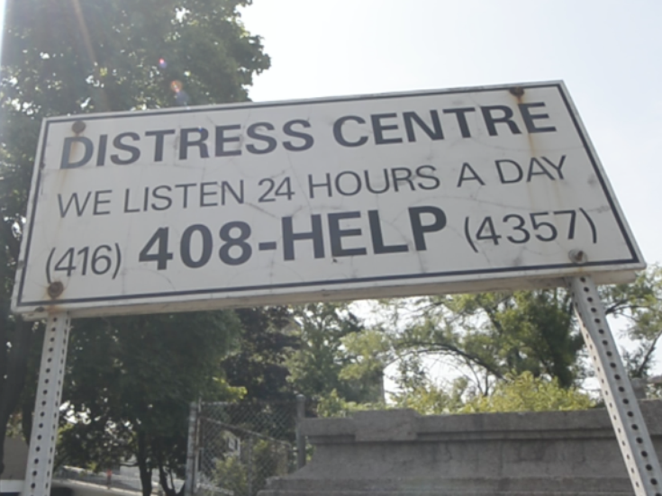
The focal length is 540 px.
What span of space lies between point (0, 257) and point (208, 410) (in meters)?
4.71

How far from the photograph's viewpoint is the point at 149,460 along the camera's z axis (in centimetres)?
1707

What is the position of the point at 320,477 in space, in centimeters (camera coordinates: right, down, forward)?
(-9, 181, 428)

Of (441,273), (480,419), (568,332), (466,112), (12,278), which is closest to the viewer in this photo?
(441,273)

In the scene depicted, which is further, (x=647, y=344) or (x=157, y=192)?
(x=647, y=344)

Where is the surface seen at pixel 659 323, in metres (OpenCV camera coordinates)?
(11.85, 2.73, 19.44)

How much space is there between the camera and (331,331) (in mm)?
32688

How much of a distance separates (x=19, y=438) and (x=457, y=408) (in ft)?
81.2

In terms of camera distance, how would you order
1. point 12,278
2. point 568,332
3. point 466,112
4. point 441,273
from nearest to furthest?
1. point 441,273
2. point 466,112
3. point 12,278
4. point 568,332

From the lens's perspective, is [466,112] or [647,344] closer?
[466,112]

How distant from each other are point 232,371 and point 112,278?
25.8 metres

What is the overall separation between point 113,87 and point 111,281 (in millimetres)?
9148

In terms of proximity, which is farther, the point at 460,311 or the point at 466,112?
the point at 460,311

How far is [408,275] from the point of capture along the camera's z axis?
7.46 ft

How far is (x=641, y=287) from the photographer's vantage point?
20.1 metres

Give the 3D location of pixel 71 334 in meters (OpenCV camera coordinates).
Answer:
(-4.88, 1.63, 10.23)

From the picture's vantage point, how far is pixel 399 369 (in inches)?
833

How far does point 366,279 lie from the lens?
227 cm

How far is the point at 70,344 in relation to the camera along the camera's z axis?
10.4 metres

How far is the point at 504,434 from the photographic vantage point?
4.08 metres

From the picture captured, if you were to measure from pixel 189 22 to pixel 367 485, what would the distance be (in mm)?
11017

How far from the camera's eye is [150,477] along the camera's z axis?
683 inches

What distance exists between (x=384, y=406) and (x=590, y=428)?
1094cm
